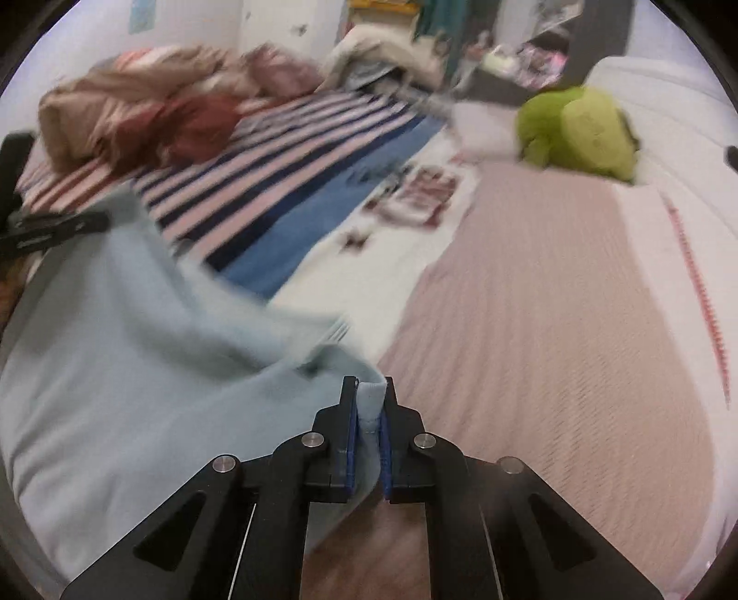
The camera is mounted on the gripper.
Seen from the camera, the spot at pixel column 593, row 419 lies at a depth of 10.0 cm.
From the viewpoint of this photo, the spot at pixel column 360, row 328 is 23.0 cm away.
The spot at pixel column 478, row 207 is more remote from the camera than the spot at pixel column 175, row 429 by 19.0 cm.
